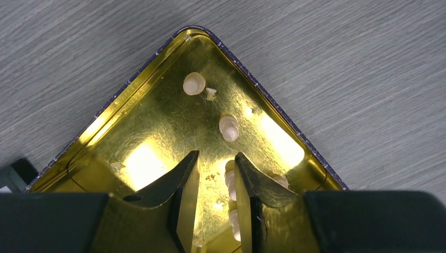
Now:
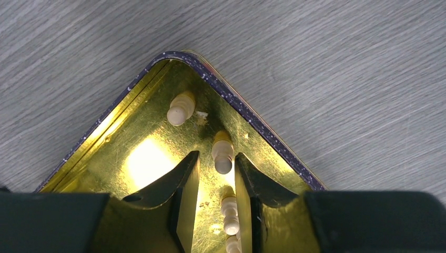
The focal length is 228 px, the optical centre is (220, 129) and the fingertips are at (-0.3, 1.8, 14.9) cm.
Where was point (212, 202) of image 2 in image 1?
[218, 175]
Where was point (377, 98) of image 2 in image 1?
[364, 80]
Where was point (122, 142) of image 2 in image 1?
[138, 115]
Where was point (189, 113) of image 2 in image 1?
[201, 85]
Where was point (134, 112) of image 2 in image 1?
[150, 87]
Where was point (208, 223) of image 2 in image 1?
[212, 196]
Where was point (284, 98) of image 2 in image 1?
[284, 79]
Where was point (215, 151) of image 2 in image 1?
[223, 122]
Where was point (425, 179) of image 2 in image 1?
[408, 157]
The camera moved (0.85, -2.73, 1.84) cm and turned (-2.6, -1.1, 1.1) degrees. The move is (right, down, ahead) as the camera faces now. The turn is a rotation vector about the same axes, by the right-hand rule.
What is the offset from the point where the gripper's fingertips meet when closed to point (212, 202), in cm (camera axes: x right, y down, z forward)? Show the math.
Same point in image 1: (218, 175)
Lens distortion: small
Without the rotation = (218, 175) rotated by (2.6, 1.1, -1.1) degrees = (223, 164)
Disparity in y = 164 - 202 = -38 px
Pixels from centre = 164 - 129 = 35 px
Depth = (focal length * move down - pixels from centre * move ahead) / disparity = (228 * (-2.73) - 35 * 1.84) / (-38) = (-622.44 - 64.4) / (-38) = -686.84 / (-38) = 18.1 cm
Right of the camera = (x - centre x) * depth / focal length = (212 - 220) * 18.1 / 228 = -0.6 cm
Down from the camera = (y - centre y) * depth / focal length = (202 - 129) * 18.1 / 228 = 5.8 cm
From the fingertips = (right, down, depth) - fingertips = (-0.6, 5.8, 18.1) - (-0.3, 1.8, 14.9) = (-0.3, 4.0, 3.2) cm
Would the fingertips close on that exact spot? no
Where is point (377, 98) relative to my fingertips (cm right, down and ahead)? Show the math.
Same point in image 1: (364, 80)
Lens distortion: small
Without the rotation = (364, 80) rotated by (2.6, 1.1, -1.1) degrees = (371, 65)
Disparity in y = 65 - 98 = -33 px
Pixels from centre = 65 - 129 = -64 px
Depth = (focal length * move down - pixels from centre * move ahead) / disparity = (228 * (-2.73) - (-64) * 1.84) / (-33) = (-622.44 - (-117.76)) / (-33) = -504.68 / (-33) = 15.3 cm
Right of the camera ~ 10.7 cm
Down from the camera ~ -2.1 cm
From the fingertips = (right, down, depth) - fingertips = (10.7, -2.1, 15.3) - (-0.3, 1.8, 14.9) = (11.0, -3.9, 0.4) cm
Would the fingertips close on that exact spot? no
